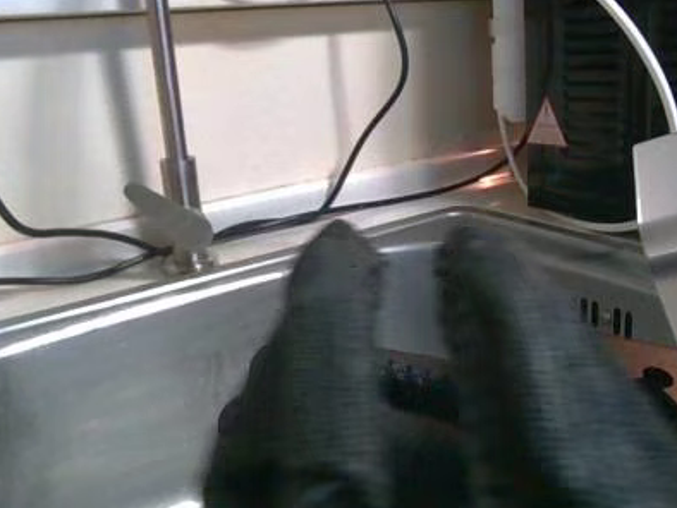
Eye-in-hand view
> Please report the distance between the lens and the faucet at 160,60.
Roughly 50.0 cm
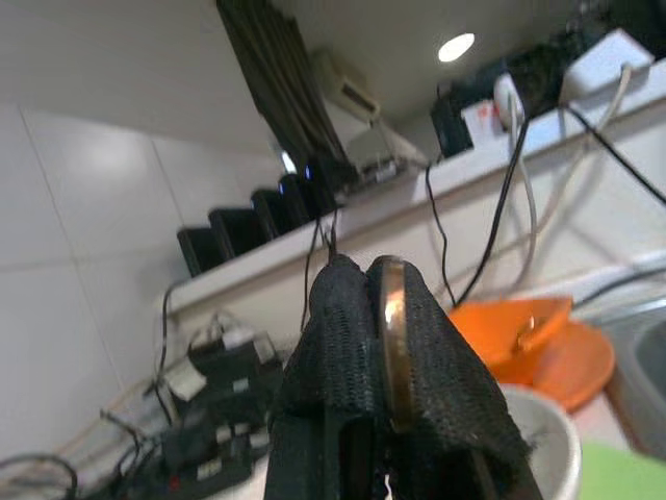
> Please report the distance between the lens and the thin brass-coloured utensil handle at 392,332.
Roughly 6.7 cm
